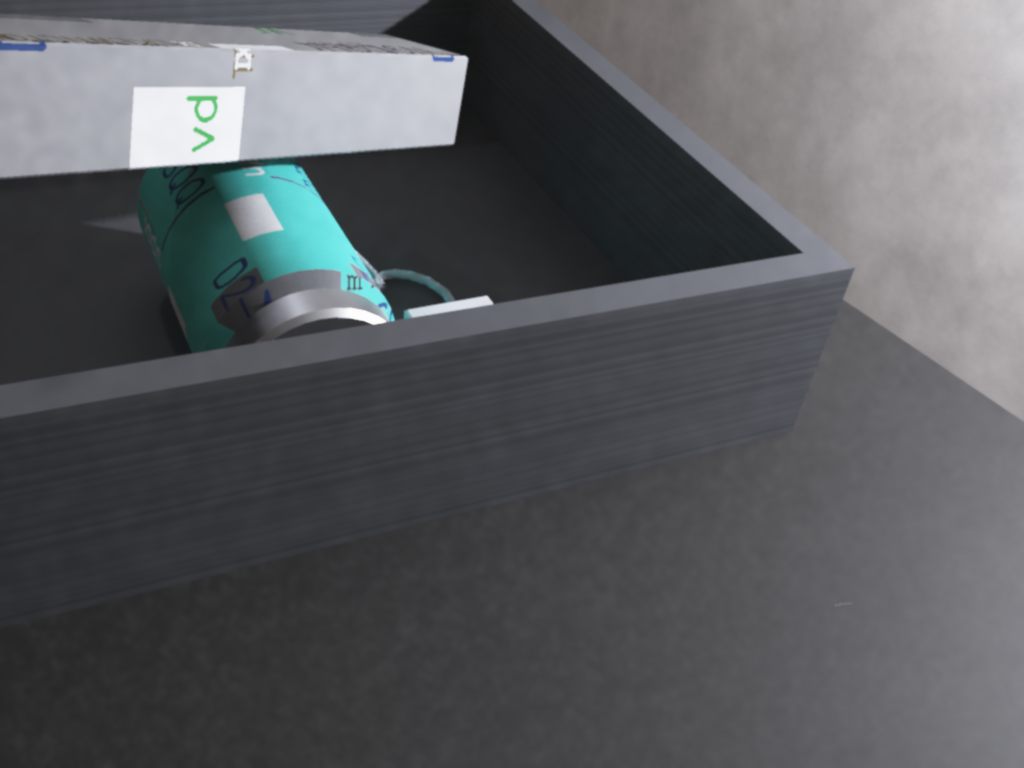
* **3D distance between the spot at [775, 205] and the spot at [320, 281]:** 0.171 metres
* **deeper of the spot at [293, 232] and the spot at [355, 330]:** The spot at [293, 232]
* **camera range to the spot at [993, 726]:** 0.329 metres
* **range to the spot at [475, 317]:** 0.326 metres
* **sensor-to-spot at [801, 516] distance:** 0.389 metres
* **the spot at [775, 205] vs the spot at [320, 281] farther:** The spot at [775, 205]
